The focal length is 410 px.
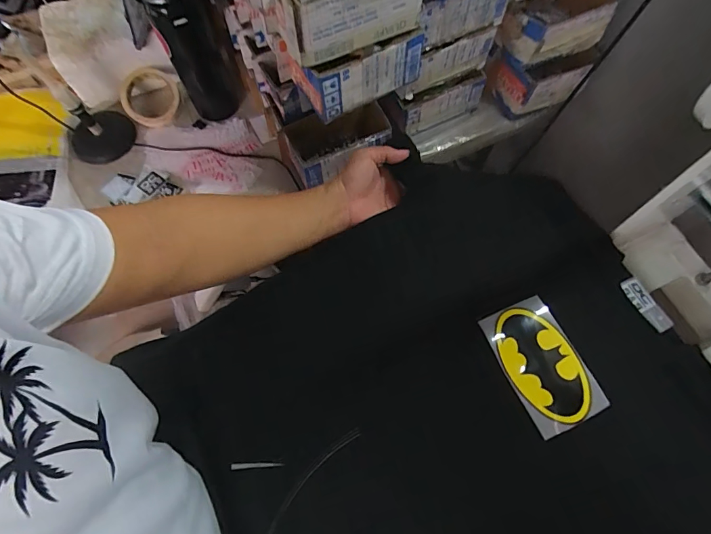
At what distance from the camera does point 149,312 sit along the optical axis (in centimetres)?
111.9

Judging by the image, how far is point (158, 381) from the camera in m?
0.428

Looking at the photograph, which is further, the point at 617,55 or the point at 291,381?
the point at 617,55

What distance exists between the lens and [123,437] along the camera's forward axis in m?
0.285

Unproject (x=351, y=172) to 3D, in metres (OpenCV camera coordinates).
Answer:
(-0.005, -0.115, 0.499)

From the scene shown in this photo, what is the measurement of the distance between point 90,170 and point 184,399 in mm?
545

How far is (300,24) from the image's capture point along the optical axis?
1.376 feet

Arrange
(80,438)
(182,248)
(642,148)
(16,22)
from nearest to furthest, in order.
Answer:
(80,438) < (182,248) < (642,148) < (16,22)

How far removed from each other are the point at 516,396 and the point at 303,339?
0.791ft

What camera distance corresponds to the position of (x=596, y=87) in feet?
2.223

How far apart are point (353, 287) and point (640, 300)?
34.3 centimetres

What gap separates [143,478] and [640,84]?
0.808 metres

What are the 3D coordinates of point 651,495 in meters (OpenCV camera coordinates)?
(0.289, 0.223, 0.401)

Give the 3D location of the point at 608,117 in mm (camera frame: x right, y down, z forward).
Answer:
(422, -249, 683)

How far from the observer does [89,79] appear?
0.734 meters

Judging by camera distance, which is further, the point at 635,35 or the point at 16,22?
the point at 16,22

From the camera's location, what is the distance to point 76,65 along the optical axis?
70.9cm

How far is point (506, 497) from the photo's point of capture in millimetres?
419

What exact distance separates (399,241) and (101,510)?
36.6 cm

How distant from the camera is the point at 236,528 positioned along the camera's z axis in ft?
1.326

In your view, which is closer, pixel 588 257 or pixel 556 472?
pixel 556 472

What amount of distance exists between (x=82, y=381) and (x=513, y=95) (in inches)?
28.82

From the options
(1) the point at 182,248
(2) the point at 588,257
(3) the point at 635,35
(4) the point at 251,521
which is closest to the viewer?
(1) the point at 182,248
